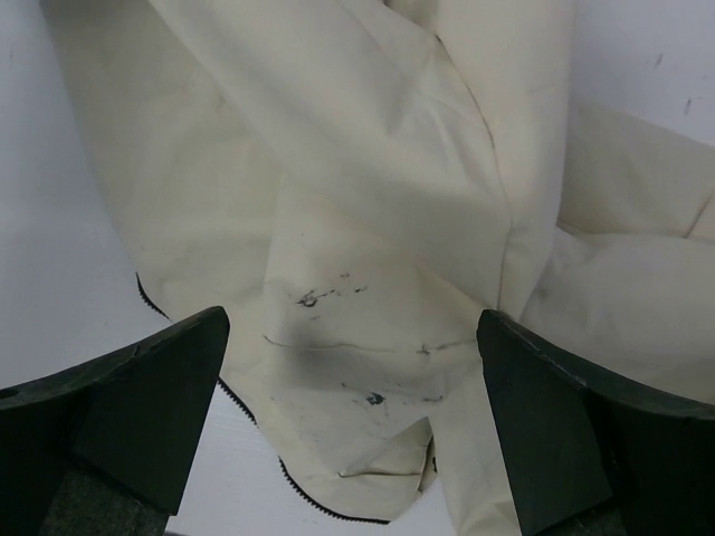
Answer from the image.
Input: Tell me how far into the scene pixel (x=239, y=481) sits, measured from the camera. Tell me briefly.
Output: The range from the camera to pixel (x=239, y=481) is 13.2 inches.
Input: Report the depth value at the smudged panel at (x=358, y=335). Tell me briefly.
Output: The smudged panel at (x=358, y=335) has a depth from the camera of 6.8 inches.
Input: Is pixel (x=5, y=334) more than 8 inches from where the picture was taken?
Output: Yes.
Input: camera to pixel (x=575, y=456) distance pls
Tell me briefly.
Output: From the viewpoint of this photo, pixel (x=575, y=456) is 3.2 inches away.
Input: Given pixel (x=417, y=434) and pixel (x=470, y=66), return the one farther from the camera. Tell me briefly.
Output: Ranking pixel (x=417, y=434) and pixel (x=470, y=66) by depth, the farther comes out as pixel (x=417, y=434).
